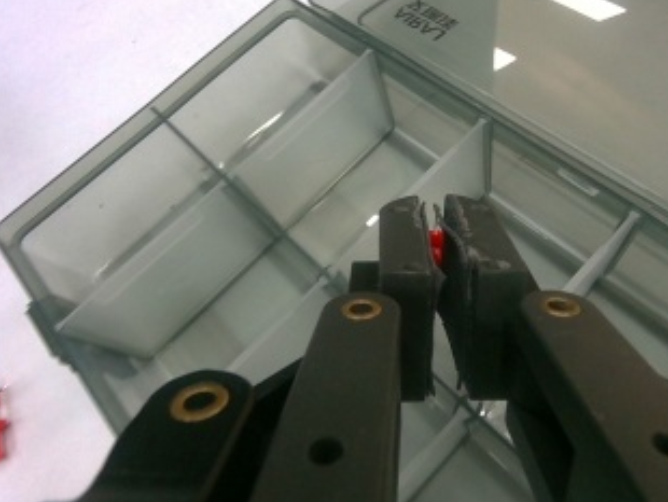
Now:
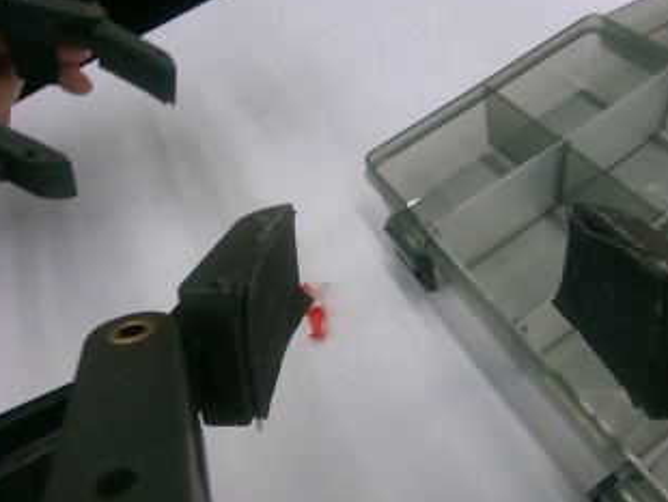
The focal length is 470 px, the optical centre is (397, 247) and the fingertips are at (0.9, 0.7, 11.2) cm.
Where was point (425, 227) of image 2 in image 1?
[54, 324]
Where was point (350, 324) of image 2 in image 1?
[42, 430]
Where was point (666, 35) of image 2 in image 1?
[390, 12]
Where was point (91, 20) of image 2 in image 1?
out of view
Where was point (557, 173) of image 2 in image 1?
[247, 211]
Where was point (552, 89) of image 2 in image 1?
[284, 84]
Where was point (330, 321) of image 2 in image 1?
[16, 433]
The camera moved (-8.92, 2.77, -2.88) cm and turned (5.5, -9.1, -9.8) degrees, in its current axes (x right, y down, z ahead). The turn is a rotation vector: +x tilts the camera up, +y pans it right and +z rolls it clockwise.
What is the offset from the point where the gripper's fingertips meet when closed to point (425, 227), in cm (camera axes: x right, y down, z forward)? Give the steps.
Same point in image 1: (54, 324)
Lens distortion: small
Without the rotation = (54, 324) rotated by (-5.5, 9.1, 9.8) degrees = (143, 312)
Disparity in x = 143 - 425 = -282 px
Pixels from centre = 143 - 397 = -254 px
Depth = (focal length * move right - pixels from centre * move ahead) / disparity = (470 * (-8.92) - (-254) * (-2.88)) / (-282) = (-4192.4 - 731.52) / (-282) = -4923.92 / (-282) = 17.5 cm
Right of the camera = (x - centre x) * depth / focal length = (425 - 397) * 17.5 / 470 = 1.0 cm
Down from the camera = (y - centre y) * depth / focal length = (227 - 247) * 17.5 / 470 = -0.7 cm
From the fingertips = (right, down, depth) - fingertips = (1.0, -0.7, 17.5) - (0.9, 0.7, 11.2) = (0.1, -1.4, 6.3) cm
Between the fingers? no
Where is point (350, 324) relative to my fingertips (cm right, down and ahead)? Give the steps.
Same point in image 1: (42, 430)
Lens distortion: small
Without the rotation = (42, 430) rotated by (-5.5, 9.1, 9.8) degrees = (111, 408)
Disparity in x = 111 - 350 = -239 px
Pixels from centre = 111 - 397 = -286 px
Depth = (focal length * move right - pixels from centre * move ahead) / disparity = (470 * (-8.92) - (-286) * (-2.88)) / (-239) = (-4192.4 - 823.68) / (-239) = -5016.08 / (-239) = 21.0 cm
Right of the camera = (x - centre x) * depth / focal length = (350 - 397) * 21.0 / 470 = -2.1 cm
Down from the camera = (y - centre y) * depth / focal length = (324 - 247) * 21.0 / 470 = 3.4 cm
From the fingertips = (right, down, depth) - fingertips = (-2.1, 3.4, 21.0) - (0.9, 0.7, 11.2) = (-3.0, 2.7, 9.8) cm
Between the fingers? no
